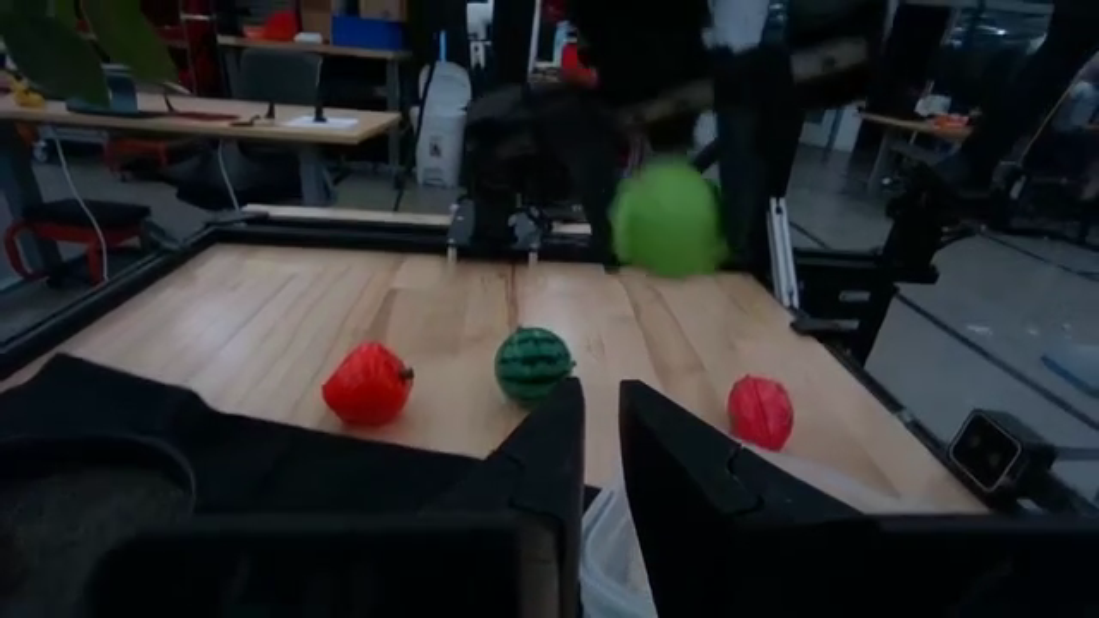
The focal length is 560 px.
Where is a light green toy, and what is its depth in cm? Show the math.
Location: (665, 217)
Opposite edges: (658, 160), (675, 277)
Span in the image = √((675 - 658)² + (277 - 160)²) = 118 px
Real span ≈ 4.8 cm
Depth = focal length · real span / span in the image = 560 · 4.8 / 118 = 22.8 cm
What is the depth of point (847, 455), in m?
0.43
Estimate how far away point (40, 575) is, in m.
0.19
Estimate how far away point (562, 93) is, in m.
0.26
